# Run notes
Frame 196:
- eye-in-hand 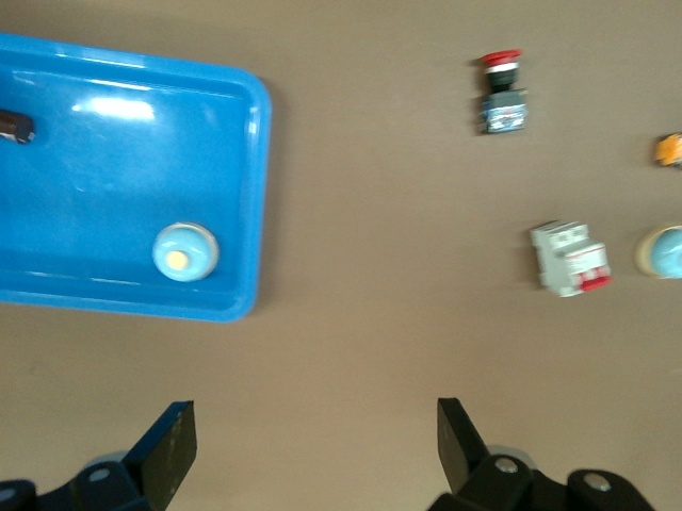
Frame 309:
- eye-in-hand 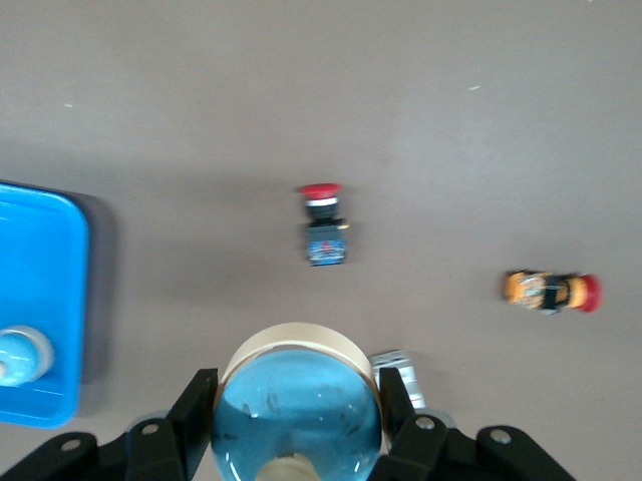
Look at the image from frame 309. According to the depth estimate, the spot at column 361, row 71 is 37.3 cm from the camera.
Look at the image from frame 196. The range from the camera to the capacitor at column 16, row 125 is 39.8 cm.
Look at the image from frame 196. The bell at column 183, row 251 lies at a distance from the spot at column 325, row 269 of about 15.5 cm.
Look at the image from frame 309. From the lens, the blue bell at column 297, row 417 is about 11.8 cm away.
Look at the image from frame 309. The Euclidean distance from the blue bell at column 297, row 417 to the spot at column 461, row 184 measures 32.6 cm.
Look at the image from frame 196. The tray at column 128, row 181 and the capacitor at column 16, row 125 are 10.8 cm apart.
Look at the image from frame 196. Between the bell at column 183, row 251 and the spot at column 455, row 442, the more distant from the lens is the bell at column 183, row 251.
